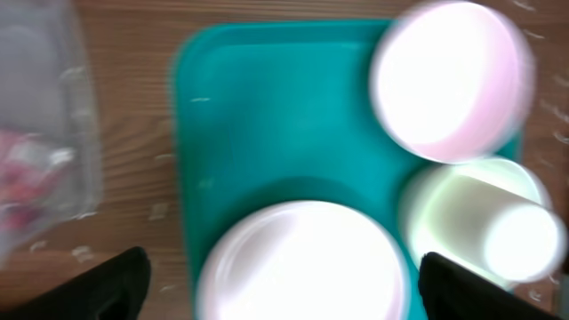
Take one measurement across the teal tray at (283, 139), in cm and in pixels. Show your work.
Real size ≈ 22.1 cm
Opposite edges: (179, 175), (418, 169)
Apparent size = √((418 - 179)² + (175 - 169)²) = 239 px
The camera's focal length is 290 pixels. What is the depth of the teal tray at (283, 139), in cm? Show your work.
Depth = focal length · real size / apparent size = 290 · 22.1 / 239 = 26.8 cm
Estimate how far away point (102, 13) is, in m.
0.237
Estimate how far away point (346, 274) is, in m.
0.275
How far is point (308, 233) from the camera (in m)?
0.258
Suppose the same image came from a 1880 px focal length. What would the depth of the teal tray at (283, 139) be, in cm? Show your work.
Depth = focal length · real size / apparent size = 1880 · 22.1 / 239 = 173.8 cm
